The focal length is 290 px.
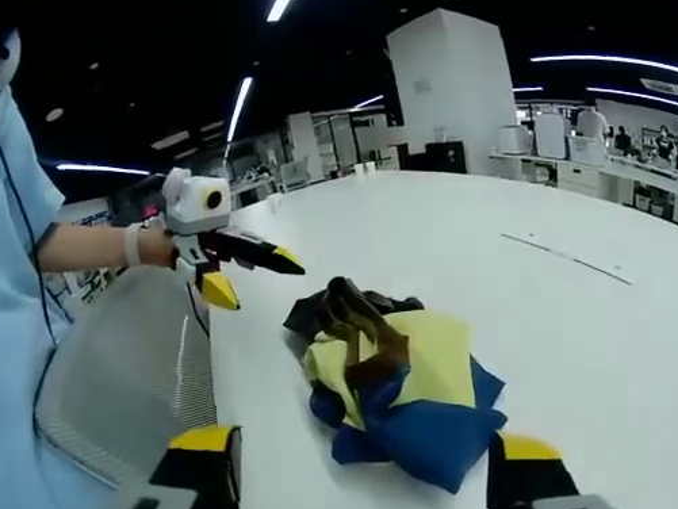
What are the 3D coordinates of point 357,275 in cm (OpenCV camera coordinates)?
(3.3, 3.6, 49.0)

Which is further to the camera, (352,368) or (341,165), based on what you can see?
(341,165)

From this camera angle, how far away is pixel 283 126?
229.39 inches

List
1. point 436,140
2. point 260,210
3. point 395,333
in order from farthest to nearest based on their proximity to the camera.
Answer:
point 436,140, point 260,210, point 395,333

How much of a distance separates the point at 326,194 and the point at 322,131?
4.989 m

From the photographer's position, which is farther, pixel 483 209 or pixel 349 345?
pixel 483 209

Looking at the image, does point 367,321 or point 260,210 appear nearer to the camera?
point 367,321

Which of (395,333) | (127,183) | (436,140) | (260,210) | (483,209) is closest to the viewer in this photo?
(395,333)

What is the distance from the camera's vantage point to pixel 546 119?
70.20 inches

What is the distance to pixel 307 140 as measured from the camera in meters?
5.790

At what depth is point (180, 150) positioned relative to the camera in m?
5.456

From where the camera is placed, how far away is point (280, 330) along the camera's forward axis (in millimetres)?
388

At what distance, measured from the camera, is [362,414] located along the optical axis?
0.582ft

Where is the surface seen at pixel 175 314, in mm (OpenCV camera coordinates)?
(-283, 92, 424)

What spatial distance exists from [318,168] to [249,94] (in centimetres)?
221.1

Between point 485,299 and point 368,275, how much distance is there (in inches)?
7.95

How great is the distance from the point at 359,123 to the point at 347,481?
6.410 m

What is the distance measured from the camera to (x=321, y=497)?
15.7 cm

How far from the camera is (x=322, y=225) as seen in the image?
84.8 cm

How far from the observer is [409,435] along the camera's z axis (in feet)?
0.472

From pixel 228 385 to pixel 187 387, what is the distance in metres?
0.069

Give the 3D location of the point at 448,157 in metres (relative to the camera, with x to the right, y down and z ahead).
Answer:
(1.064, -1.002, 2.601)

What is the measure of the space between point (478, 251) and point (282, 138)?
618.7 centimetres
